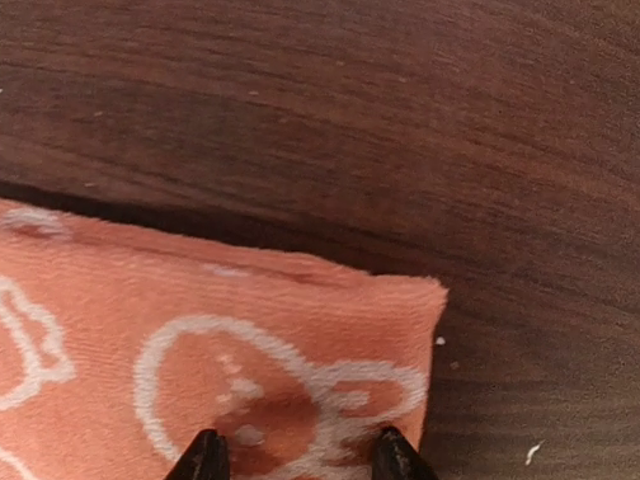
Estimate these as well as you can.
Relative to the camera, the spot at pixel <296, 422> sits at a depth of 9.3 cm.
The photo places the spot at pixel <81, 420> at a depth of 9.5 cm.
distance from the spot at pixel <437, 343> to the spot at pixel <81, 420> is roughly 9.5 cm
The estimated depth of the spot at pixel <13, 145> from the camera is 10.4 cm.
